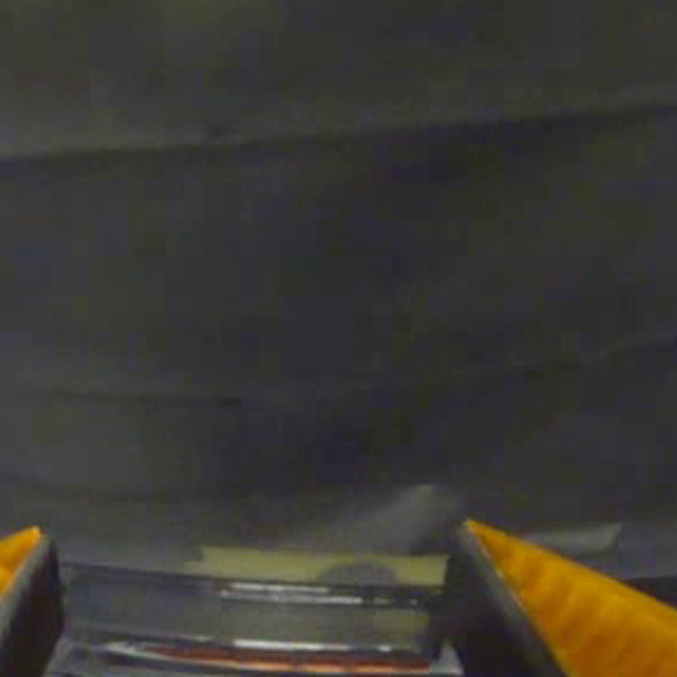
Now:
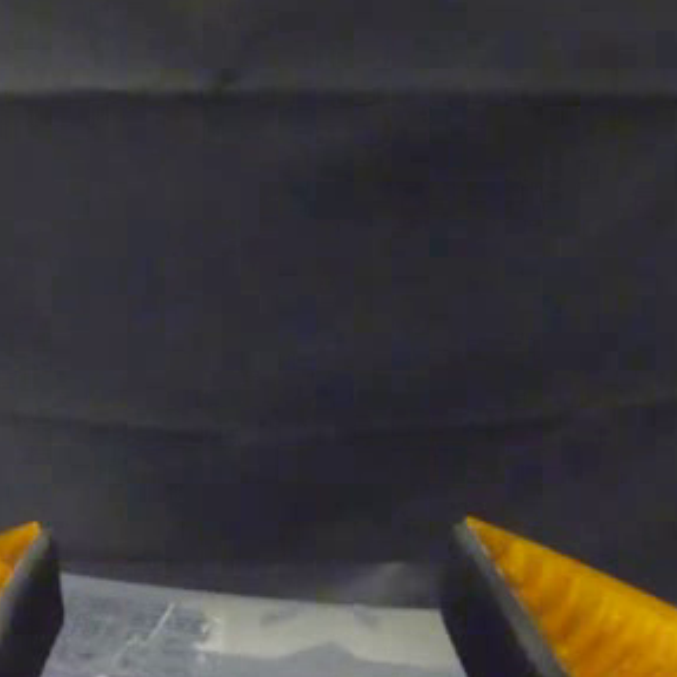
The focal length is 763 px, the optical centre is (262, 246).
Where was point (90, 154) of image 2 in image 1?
[103, 174]
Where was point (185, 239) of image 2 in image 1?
[191, 231]
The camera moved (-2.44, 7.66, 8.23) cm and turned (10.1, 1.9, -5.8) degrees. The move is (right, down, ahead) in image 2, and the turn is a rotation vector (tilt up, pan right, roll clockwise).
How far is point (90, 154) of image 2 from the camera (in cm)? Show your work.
In image 1: (103, 174)
Lens distortion: too large to triangulate
Estimated depth ≈ 39.5 cm
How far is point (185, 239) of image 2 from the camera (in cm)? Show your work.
In image 1: (191, 231)
Lens distortion: small
Without the rotation = (191, 231) rotated by (-10.1, -1.9, 5.8) degrees = (159, 358)
Shift in y = 358 − 239 = 119 px
Pixels from centre = 358 − 246 = 112 px
Depth = (focal length × move down − pixels from centre × move ahead) ÷ shift = (763 × 7.66 − 112 × 8.23) ÷ 119 = (5844.58 − 921.76) ÷ 119 = 4922.82 ÷ 119 = 41.4 cm
